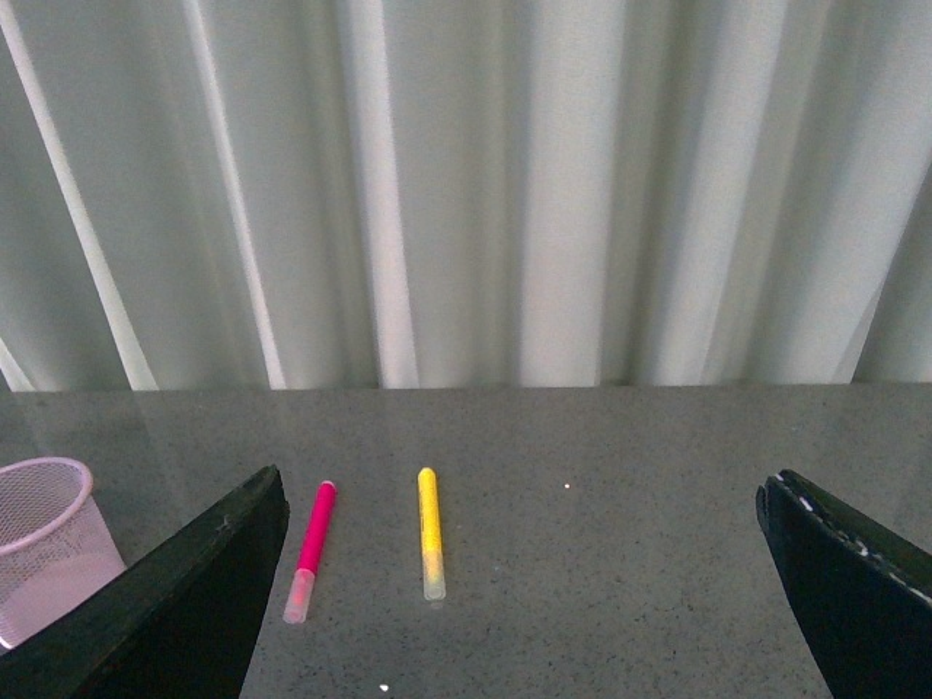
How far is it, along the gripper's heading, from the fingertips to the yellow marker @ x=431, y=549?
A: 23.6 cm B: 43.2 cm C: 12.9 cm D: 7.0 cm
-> A
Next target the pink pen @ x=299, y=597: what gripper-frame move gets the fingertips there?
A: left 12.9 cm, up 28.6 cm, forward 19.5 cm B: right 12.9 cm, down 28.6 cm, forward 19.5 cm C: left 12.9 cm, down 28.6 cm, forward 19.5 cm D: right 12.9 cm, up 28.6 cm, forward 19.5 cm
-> C
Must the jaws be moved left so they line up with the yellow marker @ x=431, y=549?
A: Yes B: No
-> A
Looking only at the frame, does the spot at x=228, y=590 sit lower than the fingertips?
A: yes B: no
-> A
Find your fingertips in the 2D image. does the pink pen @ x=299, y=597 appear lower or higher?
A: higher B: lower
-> B
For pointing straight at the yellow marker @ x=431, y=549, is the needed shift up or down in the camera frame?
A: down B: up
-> A
